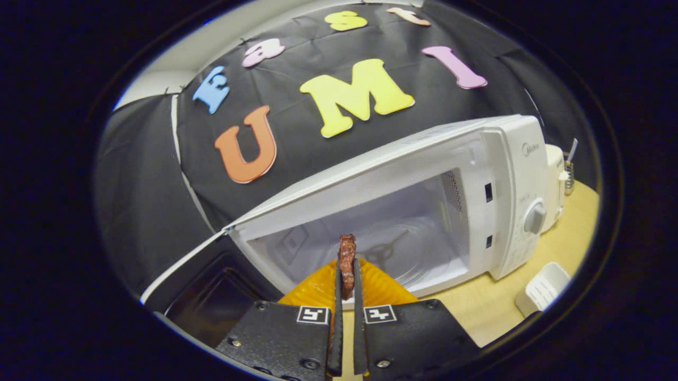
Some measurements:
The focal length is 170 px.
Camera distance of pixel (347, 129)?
About 53.6cm.
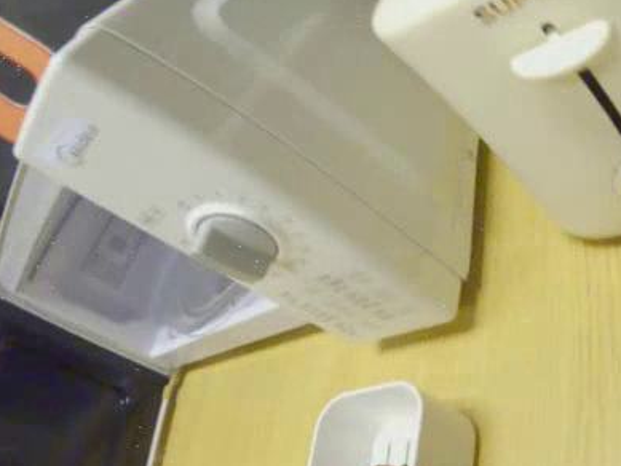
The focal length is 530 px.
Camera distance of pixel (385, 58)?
About 30.4cm.
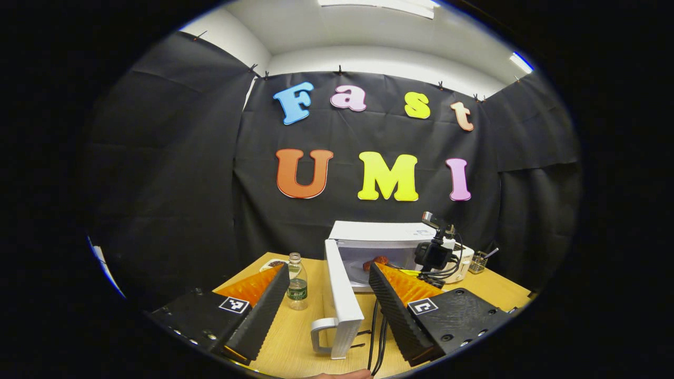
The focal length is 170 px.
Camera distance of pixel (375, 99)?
About 88.2cm.
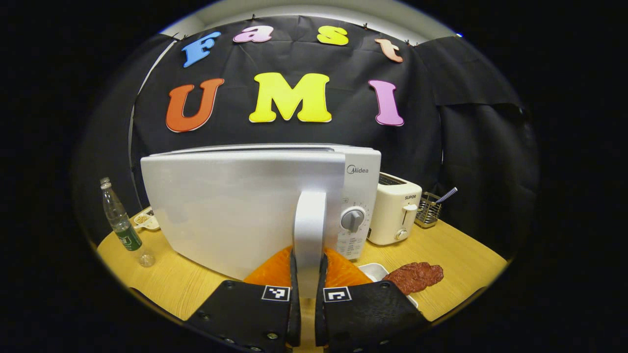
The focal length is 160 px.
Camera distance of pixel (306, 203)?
About 10.8cm.
